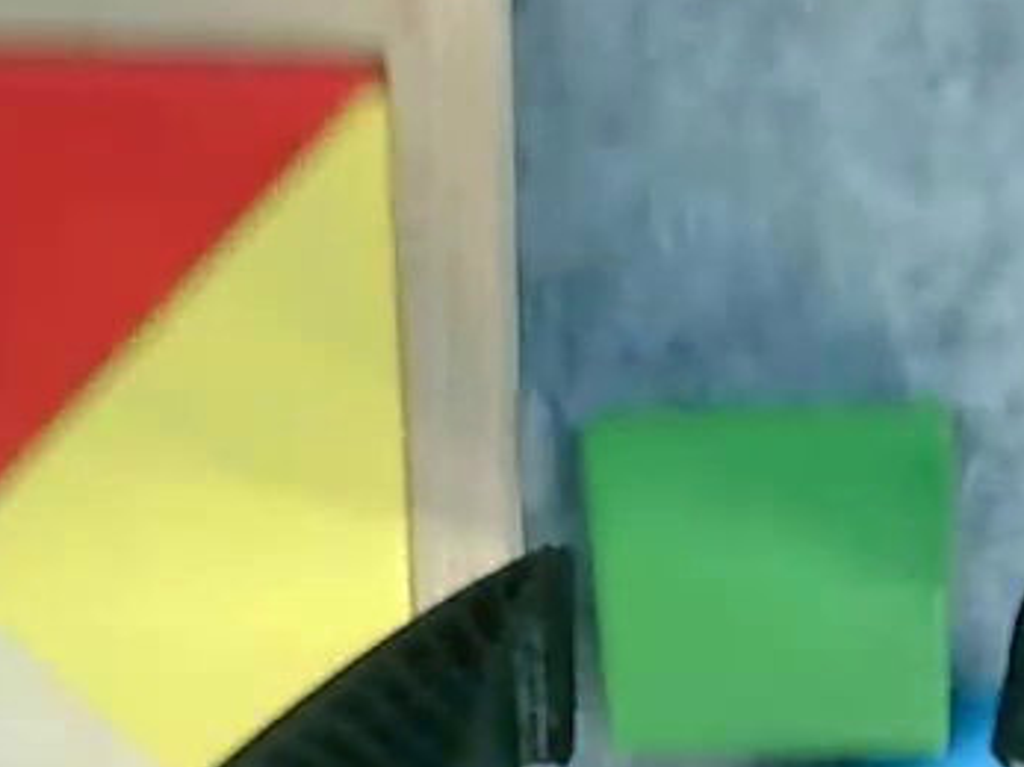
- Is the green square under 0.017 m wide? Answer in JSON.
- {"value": false}
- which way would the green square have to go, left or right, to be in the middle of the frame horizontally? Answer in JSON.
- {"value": "left"}
